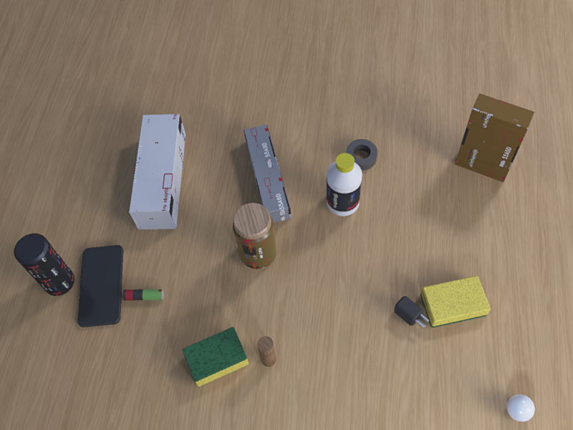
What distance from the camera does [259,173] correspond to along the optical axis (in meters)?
1.173

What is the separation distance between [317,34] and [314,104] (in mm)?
183

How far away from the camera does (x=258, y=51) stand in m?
1.368

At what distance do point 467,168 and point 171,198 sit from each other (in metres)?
0.533

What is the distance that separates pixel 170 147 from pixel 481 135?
53.8 centimetres

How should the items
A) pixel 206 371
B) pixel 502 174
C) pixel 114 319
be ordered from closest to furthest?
1. pixel 206 371
2. pixel 114 319
3. pixel 502 174

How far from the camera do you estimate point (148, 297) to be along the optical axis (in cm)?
109.4

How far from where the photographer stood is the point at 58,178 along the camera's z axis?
1235 millimetres

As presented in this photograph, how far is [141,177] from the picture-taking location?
115.1 centimetres

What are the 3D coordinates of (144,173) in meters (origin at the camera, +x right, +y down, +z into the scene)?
(-0.248, -0.072, 1.154)

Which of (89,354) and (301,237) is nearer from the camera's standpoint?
(89,354)

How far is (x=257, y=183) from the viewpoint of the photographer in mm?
1164

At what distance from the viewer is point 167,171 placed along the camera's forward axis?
3.787 feet

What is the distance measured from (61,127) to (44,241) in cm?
35.2

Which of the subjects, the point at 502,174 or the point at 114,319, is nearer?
the point at 114,319

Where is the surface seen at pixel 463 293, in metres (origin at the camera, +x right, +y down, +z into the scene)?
(0.283, 0.125, 1.056)

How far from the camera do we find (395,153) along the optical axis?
1229 millimetres

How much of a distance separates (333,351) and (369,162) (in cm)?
35.4

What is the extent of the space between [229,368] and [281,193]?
1.024 feet

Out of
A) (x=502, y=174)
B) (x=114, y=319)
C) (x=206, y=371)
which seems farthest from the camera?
(x=502, y=174)

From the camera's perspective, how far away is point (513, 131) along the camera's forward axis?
106.8cm

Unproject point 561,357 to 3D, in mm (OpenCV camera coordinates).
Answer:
(426, 222, 1028)
